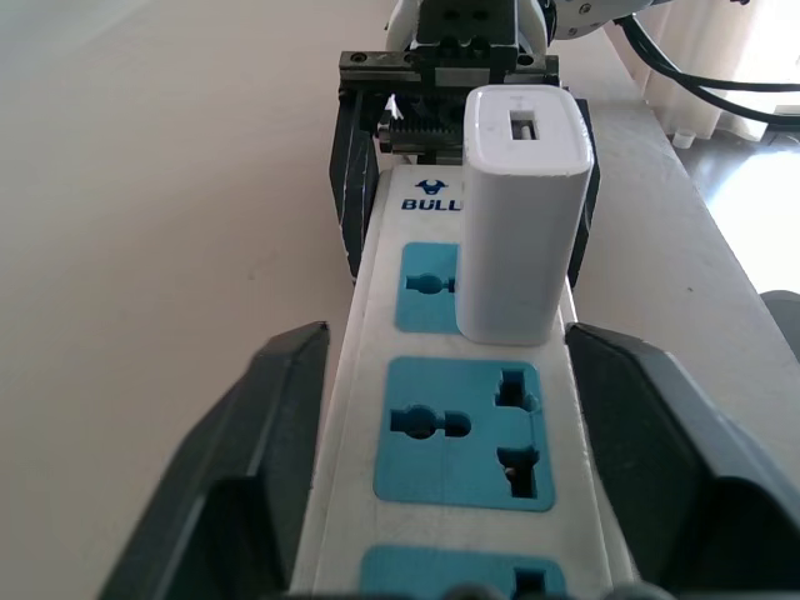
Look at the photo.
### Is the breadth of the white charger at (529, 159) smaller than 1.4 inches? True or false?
true

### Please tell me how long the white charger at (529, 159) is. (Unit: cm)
5.3

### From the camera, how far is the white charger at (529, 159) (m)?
0.084

